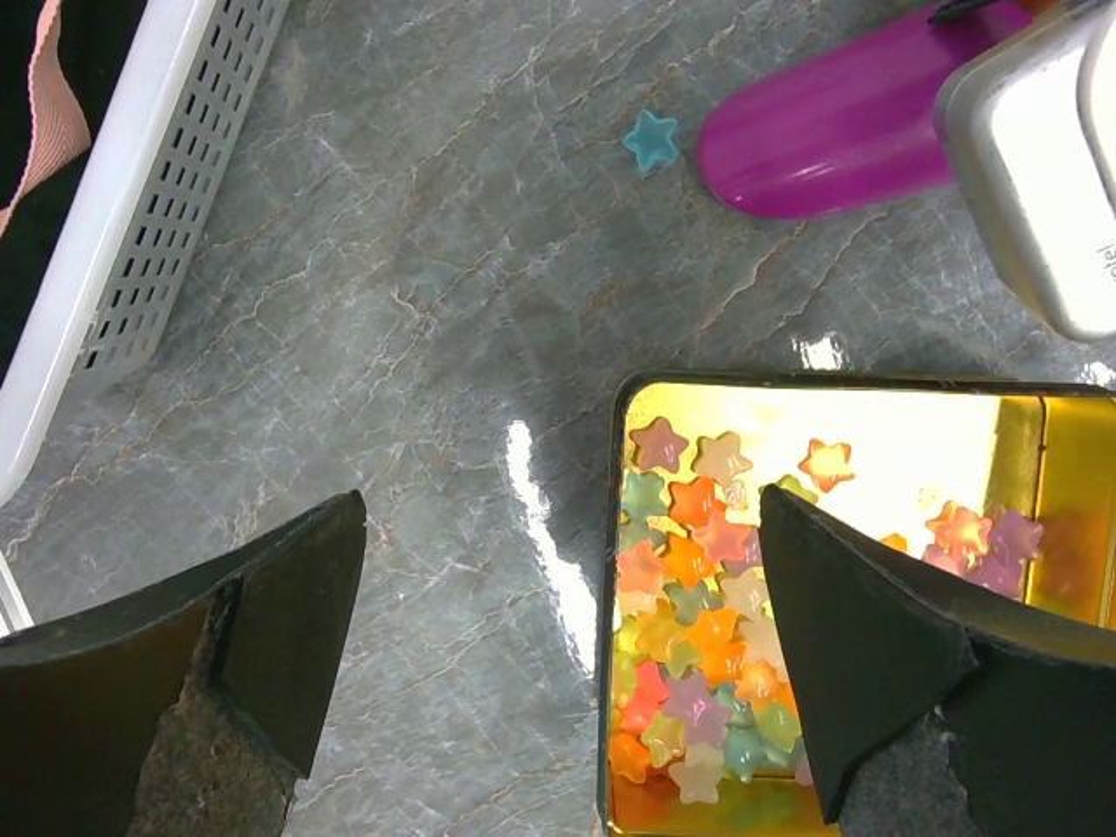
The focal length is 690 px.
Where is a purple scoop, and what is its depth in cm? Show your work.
Position in the image: (830, 135)
Edge pixels: (844, 45), (909, 193)
Size in the image = sqrt((909 - 844)**2 + (193 - 45)**2) = 162 px
Physical size ~ 5.6 cm
Depth = focal length * physical size / size in the image = 690 * 5.6 / 162 = 23.9 cm
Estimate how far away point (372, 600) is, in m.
0.285
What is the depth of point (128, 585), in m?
0.286
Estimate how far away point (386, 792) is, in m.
0.295
